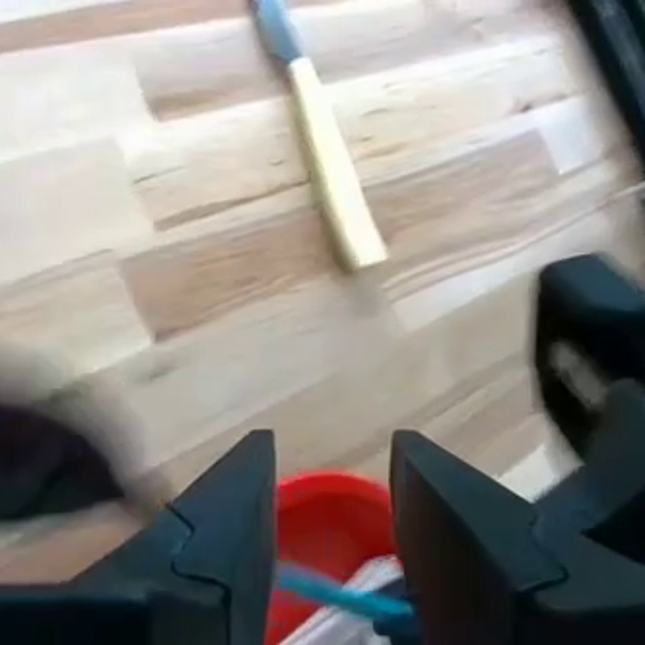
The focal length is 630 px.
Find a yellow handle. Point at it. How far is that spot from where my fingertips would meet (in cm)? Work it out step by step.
Where the fingertips would meet: pixel (342, 465), depth ≈ 11.0 cm
Yellow handle: pixel (346, 210), depth ≈ 30.3 cm
Ahead = object depth - fingertip depth = 30.3 - 11.0 = 19.3 cm
Right of the fingertips ≈ 2.0 cm
Down from the fingertips ≈ -8.9 cm
Total distance = √(ahead² + right² + down²) = √(19.3² + 2.0² + (-8.9)²) = 21.3 cm
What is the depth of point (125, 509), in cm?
24.1
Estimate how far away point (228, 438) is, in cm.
26.6
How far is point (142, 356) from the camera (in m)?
0.26
